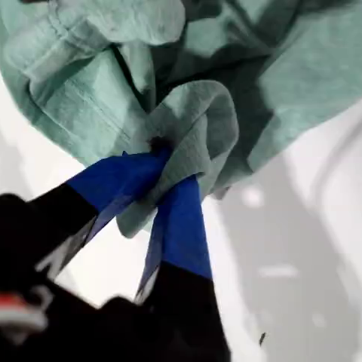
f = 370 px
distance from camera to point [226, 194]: 24.6 cm.
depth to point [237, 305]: 26.7 cm.
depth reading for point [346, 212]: 22.0 cm.
